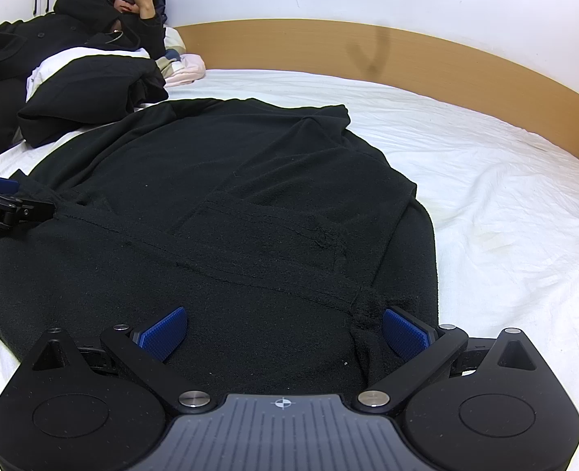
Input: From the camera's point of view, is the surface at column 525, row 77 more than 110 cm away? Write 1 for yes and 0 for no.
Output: 0
